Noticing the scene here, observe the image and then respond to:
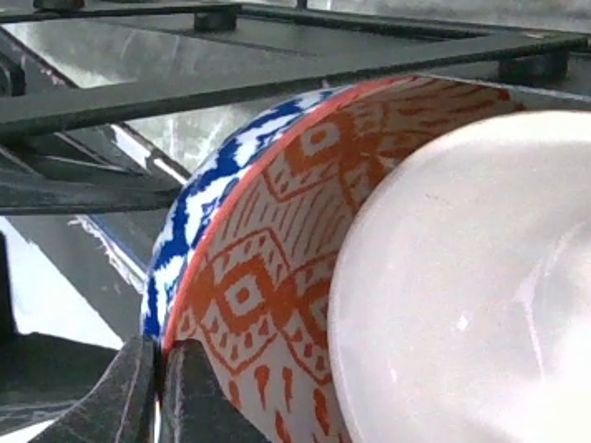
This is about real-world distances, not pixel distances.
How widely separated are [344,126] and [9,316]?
0.464 feet

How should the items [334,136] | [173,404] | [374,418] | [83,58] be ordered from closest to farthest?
[173,404]
[334,136]
[374,418]
[83,58]

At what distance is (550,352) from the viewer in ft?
0.636

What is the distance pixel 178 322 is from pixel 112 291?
0.867 feet

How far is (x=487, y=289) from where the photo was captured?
0.185 m

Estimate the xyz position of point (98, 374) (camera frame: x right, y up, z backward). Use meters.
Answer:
(-0.059, -0.045, -0.207)

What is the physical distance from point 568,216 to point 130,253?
0.243 m

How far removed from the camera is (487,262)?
0.589ft

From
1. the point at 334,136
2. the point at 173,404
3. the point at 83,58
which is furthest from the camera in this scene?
the point at 83,58

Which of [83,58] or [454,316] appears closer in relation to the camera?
[454,316]

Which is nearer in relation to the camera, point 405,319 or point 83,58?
point 405,319

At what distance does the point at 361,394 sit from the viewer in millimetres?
180

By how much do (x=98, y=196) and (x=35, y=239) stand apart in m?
0.288

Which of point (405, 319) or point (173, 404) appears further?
point (405, 319)

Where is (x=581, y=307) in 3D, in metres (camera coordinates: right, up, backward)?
(0.070, -0.022, -0.189)

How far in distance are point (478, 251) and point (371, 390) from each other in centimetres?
4.3

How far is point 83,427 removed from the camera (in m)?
0.088

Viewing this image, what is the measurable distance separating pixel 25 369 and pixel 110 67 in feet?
0.606

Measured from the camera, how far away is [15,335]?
0.766 feet

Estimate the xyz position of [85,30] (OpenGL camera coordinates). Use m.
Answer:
(-0.107, 0.097, -0.360)

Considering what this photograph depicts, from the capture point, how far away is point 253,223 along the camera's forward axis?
155mm

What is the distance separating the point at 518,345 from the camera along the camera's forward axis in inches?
7.62

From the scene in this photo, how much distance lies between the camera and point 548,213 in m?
0.171
